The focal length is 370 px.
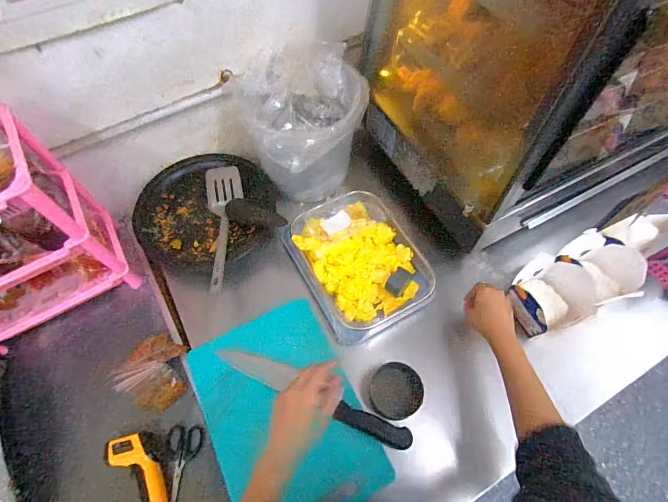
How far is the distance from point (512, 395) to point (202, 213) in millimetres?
656

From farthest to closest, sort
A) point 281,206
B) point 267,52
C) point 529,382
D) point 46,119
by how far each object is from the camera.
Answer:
point 281,206
point 267,52
point 46,119
point 529,382

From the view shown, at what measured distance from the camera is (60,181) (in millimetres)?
617

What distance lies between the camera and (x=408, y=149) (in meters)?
0.769

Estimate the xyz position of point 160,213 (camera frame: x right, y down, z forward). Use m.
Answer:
(-0.363, -0.079, 0.766)

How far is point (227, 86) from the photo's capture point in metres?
0.698

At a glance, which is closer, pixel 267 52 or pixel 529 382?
pixel 529 382

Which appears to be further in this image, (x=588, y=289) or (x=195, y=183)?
(x=195, y=183)

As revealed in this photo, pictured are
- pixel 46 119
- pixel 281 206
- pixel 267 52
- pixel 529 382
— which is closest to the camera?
pixel 529 382

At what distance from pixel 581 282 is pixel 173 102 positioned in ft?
2.675

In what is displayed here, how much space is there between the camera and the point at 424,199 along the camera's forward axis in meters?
0.765

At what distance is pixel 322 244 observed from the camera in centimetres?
72.1

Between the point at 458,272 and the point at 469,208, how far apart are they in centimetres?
13.2

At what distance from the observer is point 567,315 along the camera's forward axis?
2.165 ft

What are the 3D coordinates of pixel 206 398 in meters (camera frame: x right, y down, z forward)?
(-0.216, 0.250, 0.623)

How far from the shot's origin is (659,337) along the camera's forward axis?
714 millimetres

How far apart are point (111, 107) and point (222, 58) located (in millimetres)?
219

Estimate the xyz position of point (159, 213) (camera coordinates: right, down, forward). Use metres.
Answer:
(-0.364, -0.079, 0.765)

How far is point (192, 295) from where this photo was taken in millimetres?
719

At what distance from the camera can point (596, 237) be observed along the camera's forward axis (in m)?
0.697

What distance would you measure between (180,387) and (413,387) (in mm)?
410

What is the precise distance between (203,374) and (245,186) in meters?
0.384
